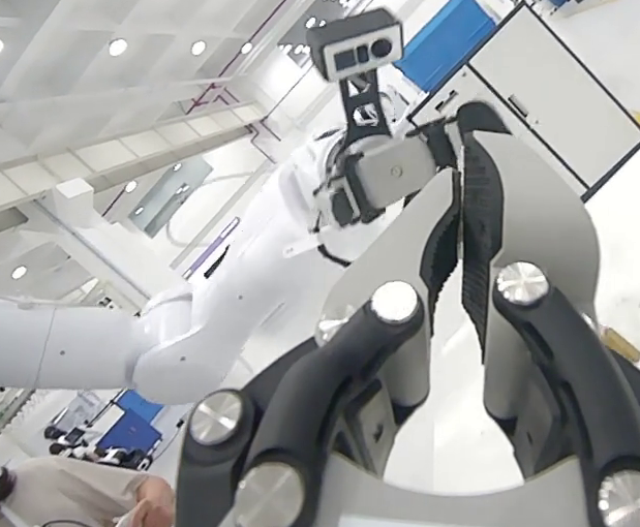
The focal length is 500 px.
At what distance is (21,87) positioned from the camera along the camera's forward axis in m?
5.156

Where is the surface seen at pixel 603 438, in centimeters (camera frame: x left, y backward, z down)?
(-3.9, -6.7, 2.5)

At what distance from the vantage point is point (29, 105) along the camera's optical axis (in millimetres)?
5372

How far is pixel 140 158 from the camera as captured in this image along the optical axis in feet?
21.849

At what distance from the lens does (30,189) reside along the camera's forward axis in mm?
5561

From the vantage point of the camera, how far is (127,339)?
627mm

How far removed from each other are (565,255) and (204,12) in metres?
6.880

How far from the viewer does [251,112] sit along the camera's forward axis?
7.491 m

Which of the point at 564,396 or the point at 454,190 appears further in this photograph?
the point at 454,190

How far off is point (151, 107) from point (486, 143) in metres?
7.284

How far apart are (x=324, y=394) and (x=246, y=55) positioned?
25.177ft

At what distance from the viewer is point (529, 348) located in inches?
3.27

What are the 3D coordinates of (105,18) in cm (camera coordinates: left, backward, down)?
(222.1, -519.3, -252.8)

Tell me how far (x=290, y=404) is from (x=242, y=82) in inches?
309.13

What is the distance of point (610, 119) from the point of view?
1.891 m

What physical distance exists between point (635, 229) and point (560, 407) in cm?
46.9

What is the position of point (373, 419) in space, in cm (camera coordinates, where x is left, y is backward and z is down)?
(-1.0, -9.2, 2.6)

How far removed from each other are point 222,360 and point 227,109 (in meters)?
7.285

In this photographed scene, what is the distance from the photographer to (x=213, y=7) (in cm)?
605.5
